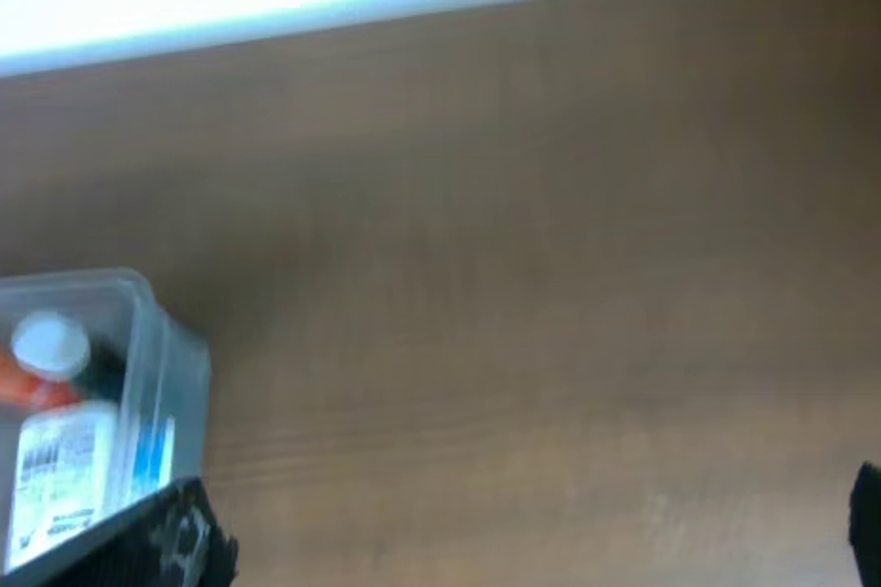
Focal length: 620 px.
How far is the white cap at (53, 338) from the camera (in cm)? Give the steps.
Real size ≈ 3.4 cm
Edges: (36, 374), (64, 318)
Size in pixels = √((64 − 36)² + (374 − 318)²) = 63 px
Depth = focal length × real size ÷ size in pixels = 620 × 3.4 ÷ 63 = 33.5 cm
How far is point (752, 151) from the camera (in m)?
0.505
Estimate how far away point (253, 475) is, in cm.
41.6
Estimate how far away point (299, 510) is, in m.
0.405
